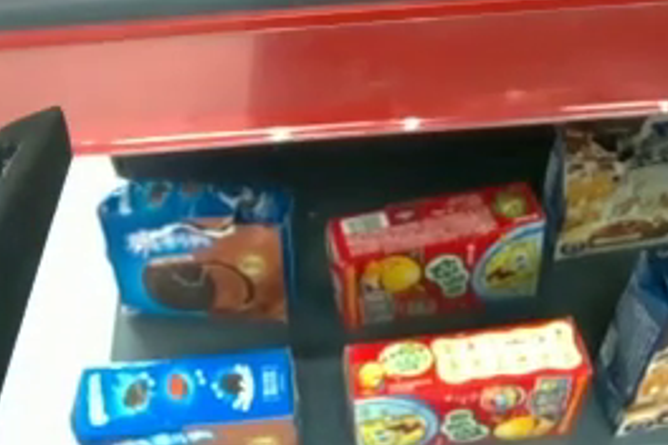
Along its longest axis, how long is the cookie box at (479, 385)?
Approximately 0.144 m.

Depth reading at the cookie box at (479, 385)?
Approximately 0.484 m.

